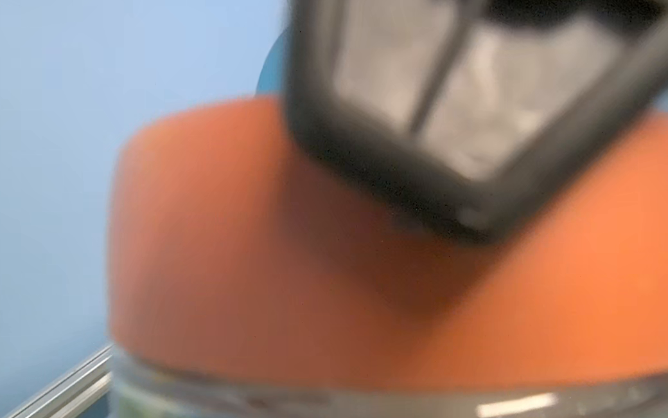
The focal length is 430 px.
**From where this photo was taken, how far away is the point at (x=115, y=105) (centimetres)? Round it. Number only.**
50

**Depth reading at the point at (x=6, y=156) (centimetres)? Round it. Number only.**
43

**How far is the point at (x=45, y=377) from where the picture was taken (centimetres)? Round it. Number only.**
46

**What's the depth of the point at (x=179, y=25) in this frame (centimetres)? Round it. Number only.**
55

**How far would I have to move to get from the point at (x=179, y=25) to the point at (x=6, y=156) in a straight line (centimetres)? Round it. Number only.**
22

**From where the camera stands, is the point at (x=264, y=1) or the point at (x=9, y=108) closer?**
point at (x=9, y=108)

